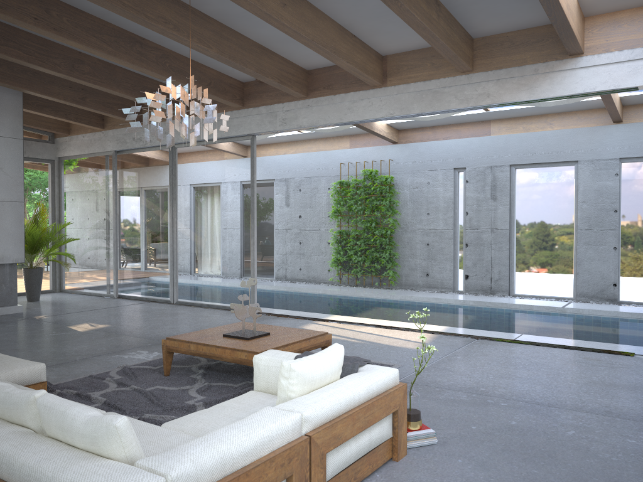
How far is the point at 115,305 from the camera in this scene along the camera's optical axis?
9.43 meters

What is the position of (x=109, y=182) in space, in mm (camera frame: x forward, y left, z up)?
(10406, 3960, 1097)

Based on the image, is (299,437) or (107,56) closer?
(299,437)

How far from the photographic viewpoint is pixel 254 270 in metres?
8.58

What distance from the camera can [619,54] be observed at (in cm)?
564

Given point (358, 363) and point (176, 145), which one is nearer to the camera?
point (358, 363)

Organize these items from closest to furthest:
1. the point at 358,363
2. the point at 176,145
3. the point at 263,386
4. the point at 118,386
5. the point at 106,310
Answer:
the point at 358,363 → the point at 263,386 → the point at 118,386 → the point at 106,310 → the point at 176,145

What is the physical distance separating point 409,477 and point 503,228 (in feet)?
27.3

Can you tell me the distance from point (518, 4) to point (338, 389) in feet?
15.2

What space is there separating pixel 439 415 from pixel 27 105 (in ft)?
27.7

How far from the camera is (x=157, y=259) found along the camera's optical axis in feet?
32.3

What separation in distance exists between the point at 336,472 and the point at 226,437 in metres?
0.76

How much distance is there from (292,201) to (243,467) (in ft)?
37.2

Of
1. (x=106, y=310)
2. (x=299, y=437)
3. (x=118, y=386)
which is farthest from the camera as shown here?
(x=106, y=310)

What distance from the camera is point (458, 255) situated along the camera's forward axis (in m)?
11.1

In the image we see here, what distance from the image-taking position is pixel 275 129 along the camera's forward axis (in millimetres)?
8131

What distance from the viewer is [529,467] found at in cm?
305

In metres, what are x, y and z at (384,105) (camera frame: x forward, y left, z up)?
(7.14, -0.81, 1.74)

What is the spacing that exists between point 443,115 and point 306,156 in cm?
398

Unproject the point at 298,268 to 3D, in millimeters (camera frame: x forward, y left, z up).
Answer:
(13239, 545, -649)

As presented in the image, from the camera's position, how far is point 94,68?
763 cm

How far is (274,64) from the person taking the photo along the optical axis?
7.15 m

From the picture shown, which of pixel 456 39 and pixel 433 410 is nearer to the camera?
pixel 433 410
